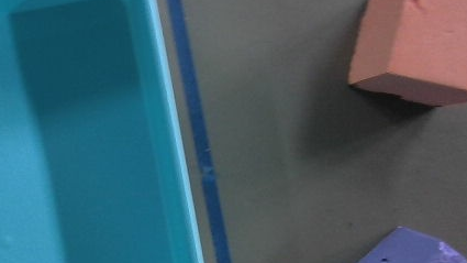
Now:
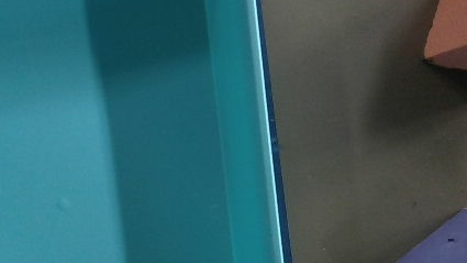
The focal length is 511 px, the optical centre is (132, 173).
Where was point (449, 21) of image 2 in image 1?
[369, 47]
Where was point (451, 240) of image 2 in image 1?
[384, 260]
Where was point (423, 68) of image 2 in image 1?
[350, 93]
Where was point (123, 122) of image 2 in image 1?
[61, 158]
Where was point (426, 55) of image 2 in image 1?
[351, 81]
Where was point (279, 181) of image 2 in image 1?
[217, 208]
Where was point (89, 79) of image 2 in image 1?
[25, 118]
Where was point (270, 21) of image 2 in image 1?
[199, 53]
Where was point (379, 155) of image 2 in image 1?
[313, 179]
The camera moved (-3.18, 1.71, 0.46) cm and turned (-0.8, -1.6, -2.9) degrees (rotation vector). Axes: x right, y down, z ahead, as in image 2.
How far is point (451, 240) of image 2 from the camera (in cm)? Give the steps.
Same point in image 1: (384, 260)
Lens distortion: small
Without the rotation = (384, 260) rotated by (0.8, 1.6, 2.9) degrees = (397, 267)
Shift in x = 397 - 451 = -54 px
Pixels from centre = 397 - 132 = 265 px
Depth = (focal length * move right - pixels from centre * move ahead) / shift = (511 * (-3.18) - 265 * 0.46) / (-54) = (-1624.98 - 121.9) / (-54) = -1746.88 / (-54) = 32.3 cm
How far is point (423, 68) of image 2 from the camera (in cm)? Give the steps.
Same point in image 1: (350, 93)
Lens distortion: small
Without the rotation = (350, 93) rotated by (0.8, 1.6, 2.9) degrees = (372, 96)
Shift in x = 372 - 423 = -51 px
Pixels from centre = 372 - 132 = 240 px
Depth = (focal length * move right - pixels from centre * move ahead) / shift = (511 * (-3.18) - 240 * 0.46) / (-51) = (-1624.98 - 110.4) / (-51) = -1735.38 / (-51) = 34.0 cm
